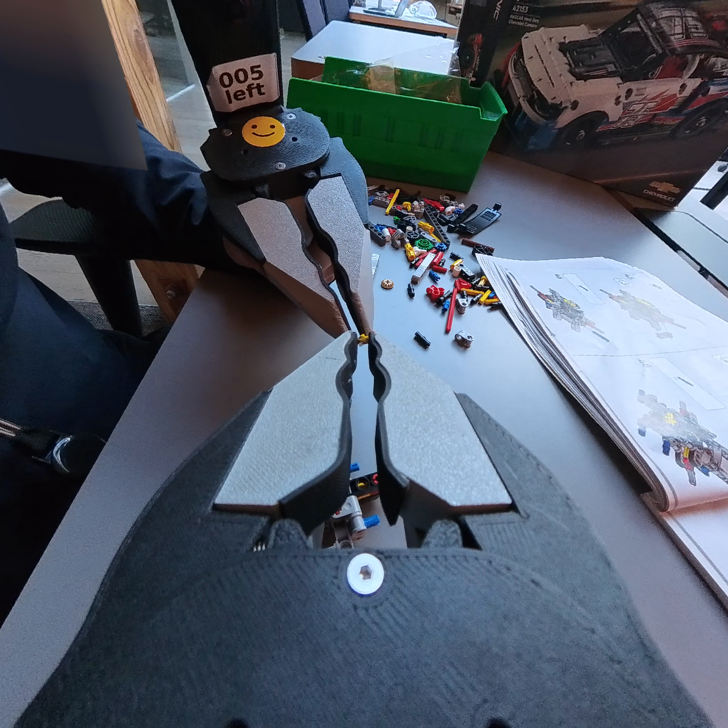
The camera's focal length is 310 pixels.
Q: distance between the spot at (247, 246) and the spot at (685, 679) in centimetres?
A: A straight line from the spot at (247, 246) to the spot at (685, 679) would be 30 cm long.
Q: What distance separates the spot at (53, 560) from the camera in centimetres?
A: The scene depth at the spot at (53, 560) is 15 cm.
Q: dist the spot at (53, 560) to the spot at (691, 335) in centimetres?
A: A string stretched from the spot at (53, 560) to the spot at (691, 335) would measure 49 cm.
